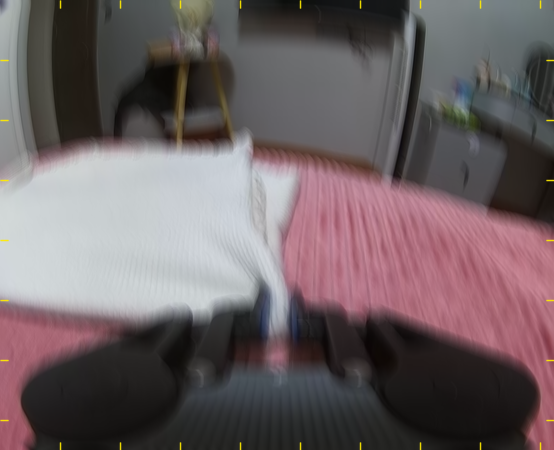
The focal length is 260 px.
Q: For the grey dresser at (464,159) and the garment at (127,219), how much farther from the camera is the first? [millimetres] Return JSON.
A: {"value_mm": 803}
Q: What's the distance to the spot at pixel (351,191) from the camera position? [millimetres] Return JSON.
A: {"value_mm": 273}
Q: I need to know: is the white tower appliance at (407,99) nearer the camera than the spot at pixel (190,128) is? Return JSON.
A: {"value": true}
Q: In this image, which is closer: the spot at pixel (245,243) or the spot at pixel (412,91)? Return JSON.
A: {"value": "spot at pixel (245,243)"}
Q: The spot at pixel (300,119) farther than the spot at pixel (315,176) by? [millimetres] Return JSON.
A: {"value_mm": 1280}
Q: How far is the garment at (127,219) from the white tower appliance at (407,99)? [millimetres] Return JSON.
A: {"value_mm": 1310}
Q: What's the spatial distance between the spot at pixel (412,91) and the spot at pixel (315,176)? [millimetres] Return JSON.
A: {"value_mm": 1119}
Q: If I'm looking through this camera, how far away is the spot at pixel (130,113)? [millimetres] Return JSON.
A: {"value_mm": 1382}
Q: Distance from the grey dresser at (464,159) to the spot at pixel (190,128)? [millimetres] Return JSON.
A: {"value_mm": 1488}
